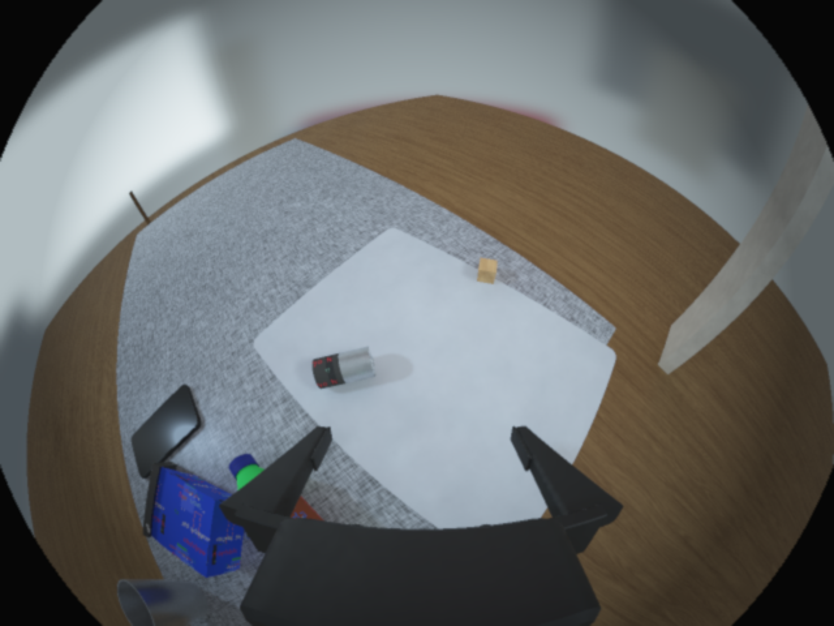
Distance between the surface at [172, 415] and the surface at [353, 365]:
10.9 in
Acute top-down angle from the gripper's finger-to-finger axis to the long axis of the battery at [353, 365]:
15°
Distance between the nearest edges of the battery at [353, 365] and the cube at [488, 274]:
6.6 in
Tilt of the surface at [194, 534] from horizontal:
0°
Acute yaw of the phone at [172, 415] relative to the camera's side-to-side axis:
45°
